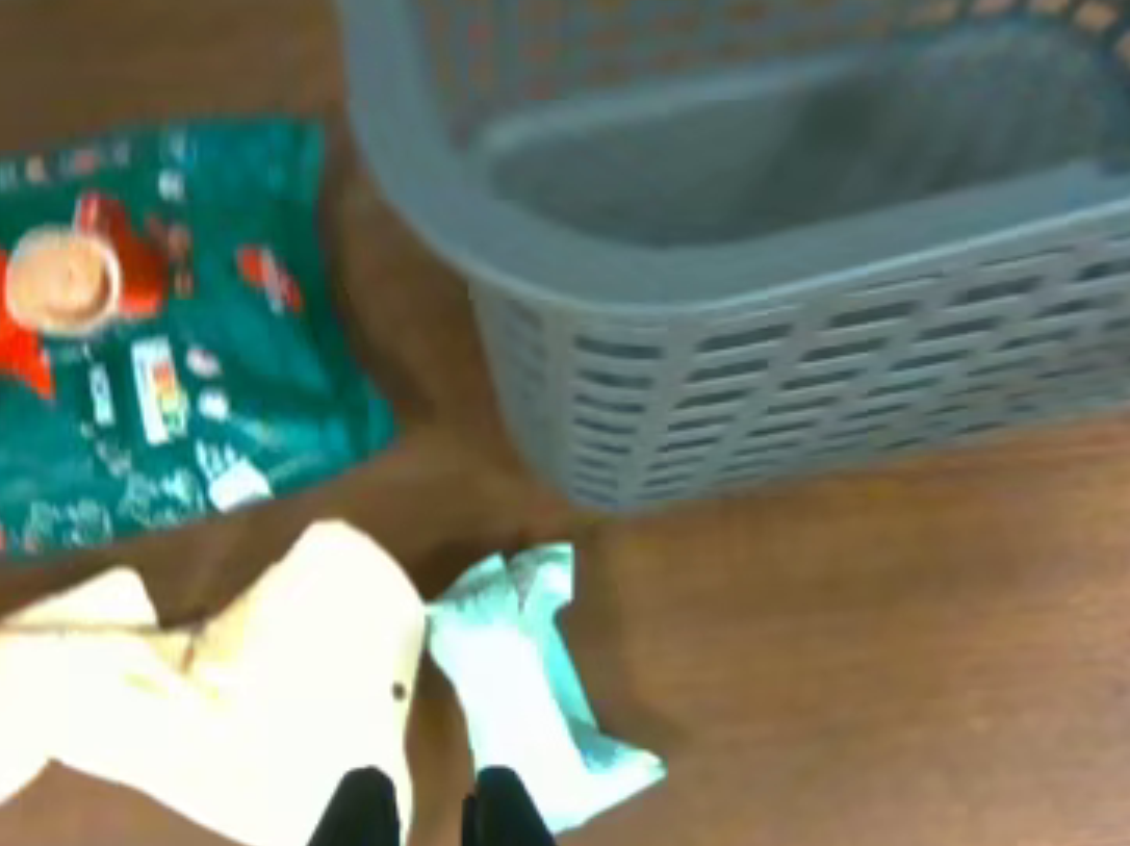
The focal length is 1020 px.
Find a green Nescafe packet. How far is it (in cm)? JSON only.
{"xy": [132, 388], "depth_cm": 43.7}
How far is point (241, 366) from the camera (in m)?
0.47
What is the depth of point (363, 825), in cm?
7.9
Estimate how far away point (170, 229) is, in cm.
47.6
